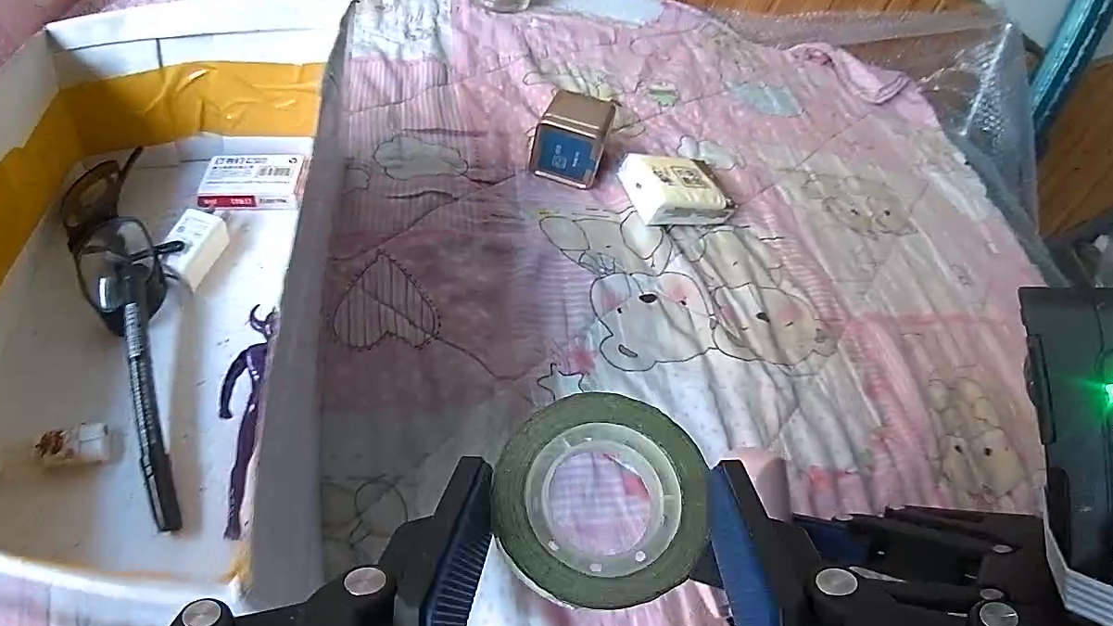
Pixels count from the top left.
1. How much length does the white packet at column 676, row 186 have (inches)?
3.1 in
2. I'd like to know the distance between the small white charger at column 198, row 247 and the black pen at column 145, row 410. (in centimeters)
10.0 cm
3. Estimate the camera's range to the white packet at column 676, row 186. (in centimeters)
38.3 cm
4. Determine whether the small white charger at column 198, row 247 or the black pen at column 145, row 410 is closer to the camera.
The black pen
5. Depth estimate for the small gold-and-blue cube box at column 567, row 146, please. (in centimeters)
37.7 cm
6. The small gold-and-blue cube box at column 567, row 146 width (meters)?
0.050 m
